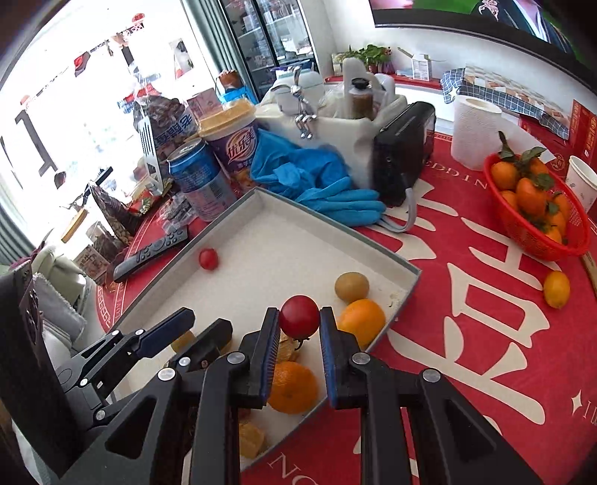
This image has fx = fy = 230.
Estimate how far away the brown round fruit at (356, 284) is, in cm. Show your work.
Actual size ≈ 2.7 cm
Edge pixels: (335, 292), (368, 280)
Apparent size = √((368 - 335)² + (292 - 280)²) = 35 px
Depth = focal length × actual size / apparent size = 230 × 2.7 / 35 = 17.7 cm
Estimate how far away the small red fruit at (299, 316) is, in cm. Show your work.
Actual size ≈ 2.2 cm
Edge pixels: (284, 332), (314, 302)
Apparent size = √((314 - 284)² + (332 - 302)²) = 42 px
Depth = focal length × actual size / apparent size = 230 × 2.2 / 42 = 12.0 cm
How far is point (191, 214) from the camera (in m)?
0.330
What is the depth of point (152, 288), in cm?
21.8
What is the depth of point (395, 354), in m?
0.153
